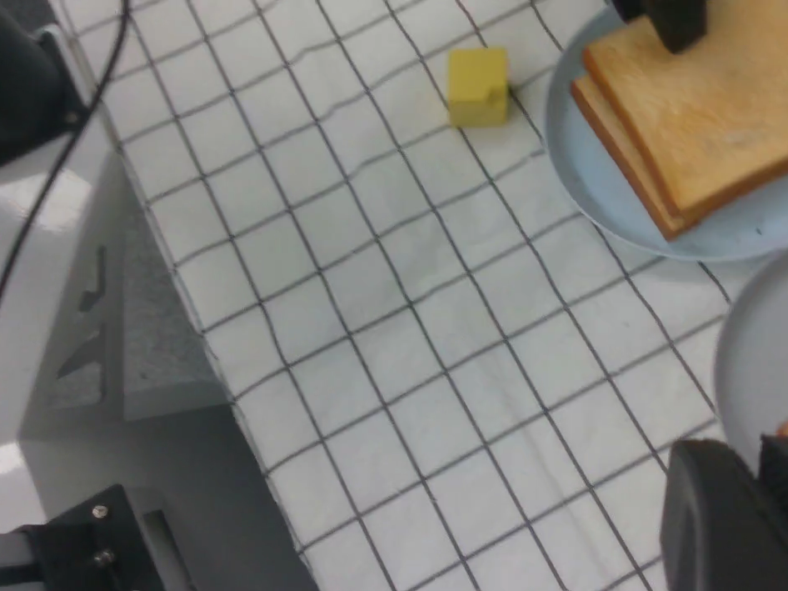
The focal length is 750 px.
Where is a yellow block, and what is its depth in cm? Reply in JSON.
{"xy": [475, 63], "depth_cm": 45.8}
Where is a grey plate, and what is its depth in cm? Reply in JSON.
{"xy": [778, 378], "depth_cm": 41.8}
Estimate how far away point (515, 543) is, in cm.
40.9
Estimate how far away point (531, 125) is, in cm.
48.0
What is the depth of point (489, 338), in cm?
44.3
